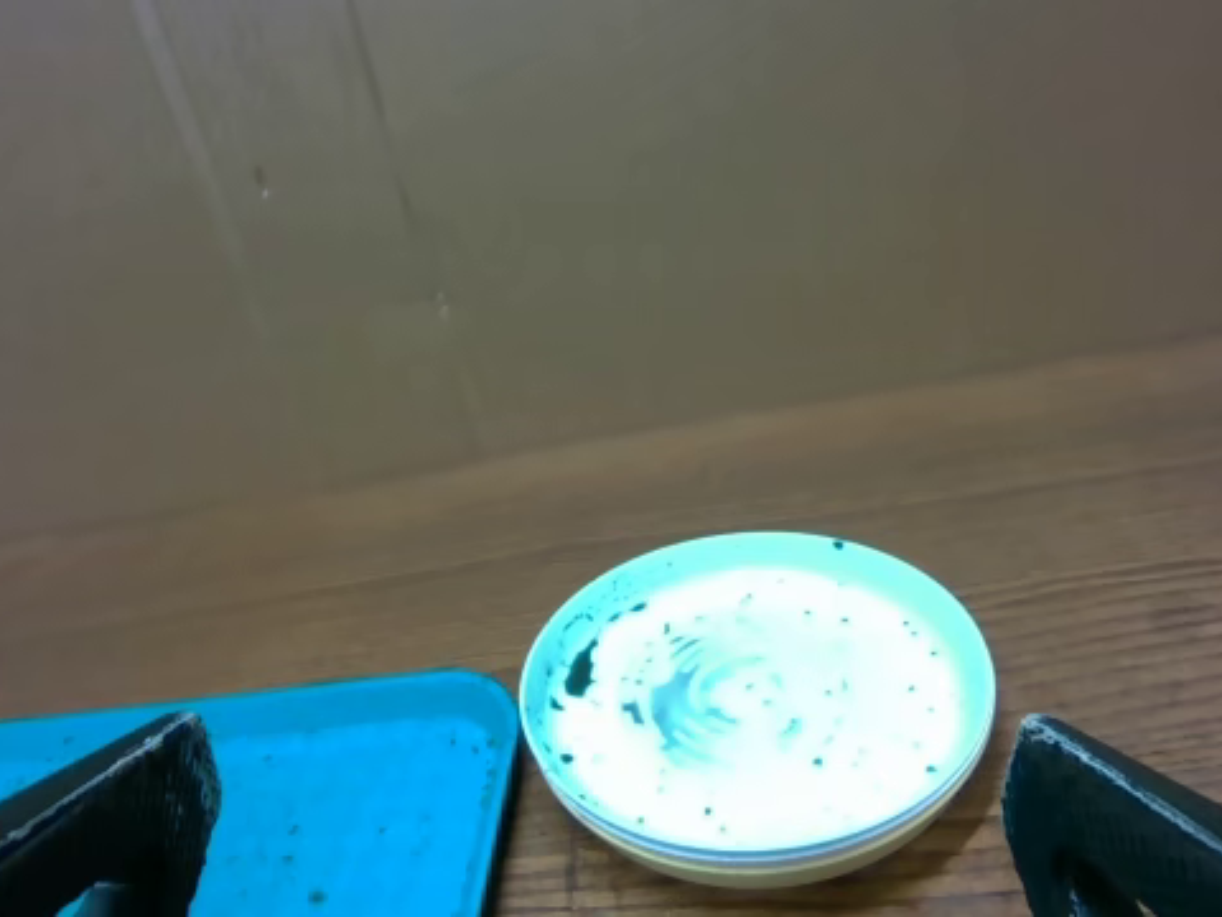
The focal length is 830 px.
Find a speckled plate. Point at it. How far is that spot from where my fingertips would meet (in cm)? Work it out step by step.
Where the fingertips would meet: pixel (604, 759), depth ~ 9.5 cm
Speckled plate: pixel (762, 691), depth ~ 34.0 cm
Ahead = object depth - fingertip depth = 34.0 - 9.5 = 24.5 cm
Right of the fingertips ~ 6.5 cm
Down from the fingertips ~ 6.3 cm
Straight-line distance = sqrt(ahead**2 + right**2 + down**2) = sqrt(24.5**2 + 6.5**2 + 6.3**2) = 26.1 cm
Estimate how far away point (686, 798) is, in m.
0.298
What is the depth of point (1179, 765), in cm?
28.3
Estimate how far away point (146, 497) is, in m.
0.689
